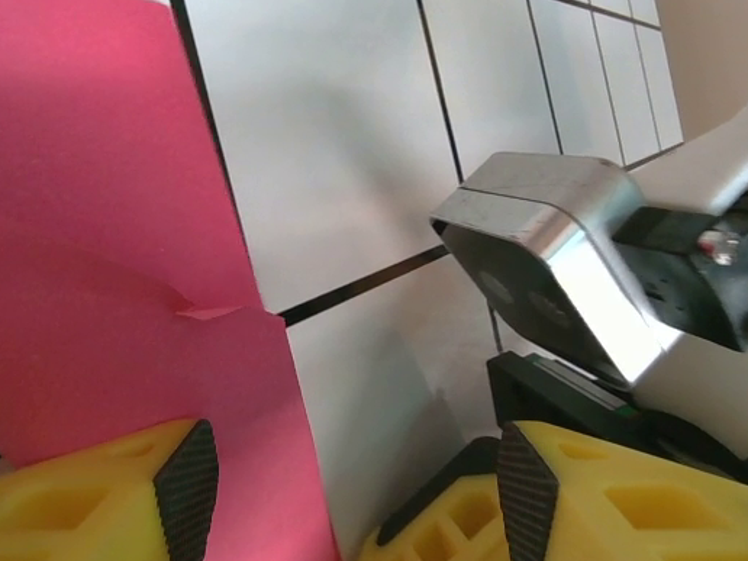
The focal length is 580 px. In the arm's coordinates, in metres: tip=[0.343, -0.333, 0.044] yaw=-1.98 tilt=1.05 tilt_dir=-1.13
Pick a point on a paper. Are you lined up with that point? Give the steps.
Paper: pixel (48, 250)
Where the gripper would land, going straight down: (233, 435)
Gap right in the picture ~ -0.040 m
Gap up in the picture ~ 0.031 m
Picture right, in the arm's axes = (cos(yaw), sin(yaw)) = (cos(-1.98), sin(-1.98)) = (-0.398, -0.917)
Picture up, in the arm's axes = (-sin(yaw), cos(yaw)) = (0.917, -0.398)
Move = gap right * picture right + gap up * picture up = -0.040 * (-0.398, -0.917) + 0.031 * (0.917, -0.398) = (0.044, 0.024) m
Goal = tip + move = (0.343, -0.333) + (0.044, 0.024) = (0.387, -0.309) m
Distance to move = sqrt(0.044**2 + 0.024**2) = 0.050 m
Lined up (within 0.02 m)? 0.050 >= 0.02, so no
